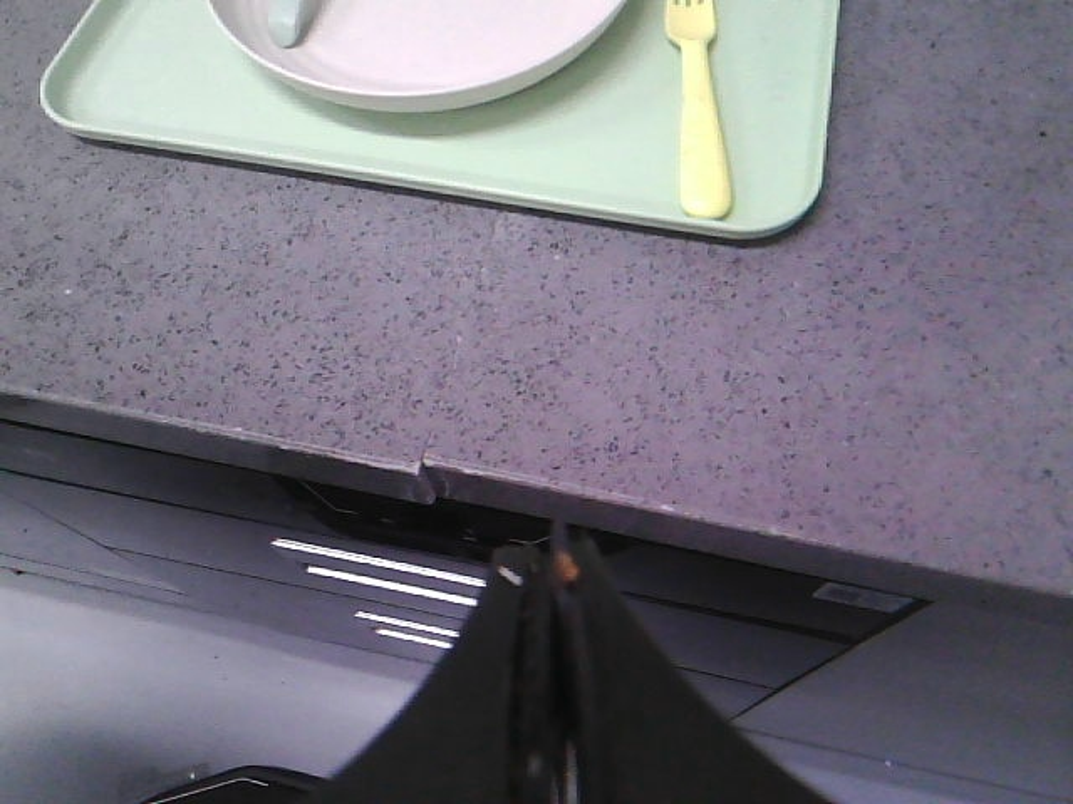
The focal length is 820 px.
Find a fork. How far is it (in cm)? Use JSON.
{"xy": [701, 151], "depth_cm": 37.7}
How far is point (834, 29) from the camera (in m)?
0.41
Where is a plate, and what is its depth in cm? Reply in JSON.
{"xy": [371, 54], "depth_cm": 41.9}
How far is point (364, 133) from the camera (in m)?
0.40
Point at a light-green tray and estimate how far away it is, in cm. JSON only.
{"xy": [146, 74], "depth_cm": 42.2}
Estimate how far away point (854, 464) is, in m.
0.31
